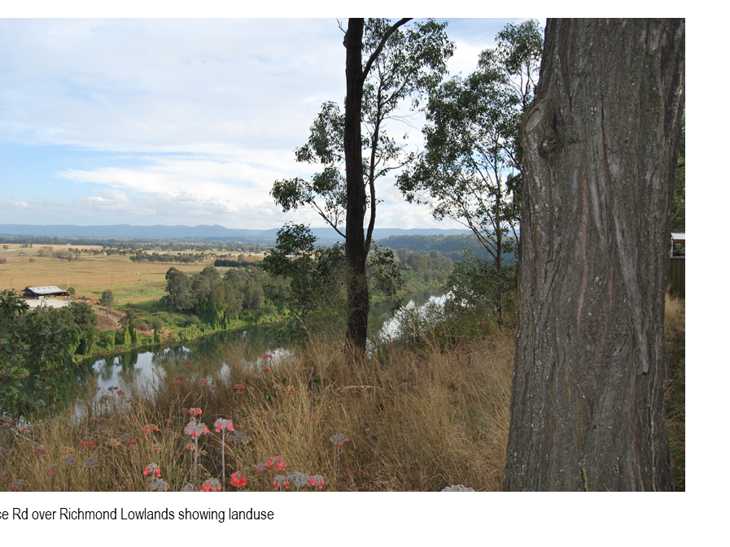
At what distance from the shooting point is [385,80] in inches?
284

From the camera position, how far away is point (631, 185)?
1548 millimetres

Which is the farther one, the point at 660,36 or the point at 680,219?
the point at 680,219

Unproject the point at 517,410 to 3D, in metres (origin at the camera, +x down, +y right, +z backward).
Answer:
(0.51, 0.57, -1.75)

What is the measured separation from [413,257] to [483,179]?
87.6 inches

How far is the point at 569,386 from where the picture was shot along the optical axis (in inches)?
63.5

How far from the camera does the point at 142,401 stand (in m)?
3.05

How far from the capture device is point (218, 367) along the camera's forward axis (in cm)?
379

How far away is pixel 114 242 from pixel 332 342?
4.83 meters

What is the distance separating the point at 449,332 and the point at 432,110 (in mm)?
4099

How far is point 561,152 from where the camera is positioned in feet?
5.16

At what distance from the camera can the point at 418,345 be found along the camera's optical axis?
5108 mm

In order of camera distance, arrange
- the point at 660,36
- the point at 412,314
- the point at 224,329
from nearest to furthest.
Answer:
1. the point at 660,36
2. the point at 412,314
3. the point at 224,329

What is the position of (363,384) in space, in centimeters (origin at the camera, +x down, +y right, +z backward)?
(82, -2, -338)

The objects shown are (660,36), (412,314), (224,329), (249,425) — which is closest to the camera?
(660,36)

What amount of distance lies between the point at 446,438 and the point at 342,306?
3.06 m

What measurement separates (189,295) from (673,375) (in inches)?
281

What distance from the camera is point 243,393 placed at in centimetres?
327

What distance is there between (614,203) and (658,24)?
0.61 metres

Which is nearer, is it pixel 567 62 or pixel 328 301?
pixel 567 62

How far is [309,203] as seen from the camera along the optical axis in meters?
6.72

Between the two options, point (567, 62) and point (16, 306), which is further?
point (16, 306)

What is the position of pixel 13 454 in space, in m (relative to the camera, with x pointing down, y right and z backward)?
(1.02, -1.97, -2.43)
